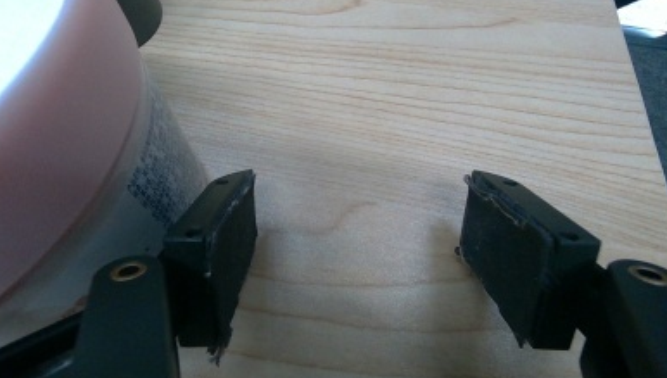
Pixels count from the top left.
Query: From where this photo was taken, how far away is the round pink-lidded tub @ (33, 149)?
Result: About 0.046 m.
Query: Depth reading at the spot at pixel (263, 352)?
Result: About 0.094 m.
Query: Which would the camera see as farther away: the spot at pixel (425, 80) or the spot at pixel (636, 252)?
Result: The spot at pixel (425, 80).
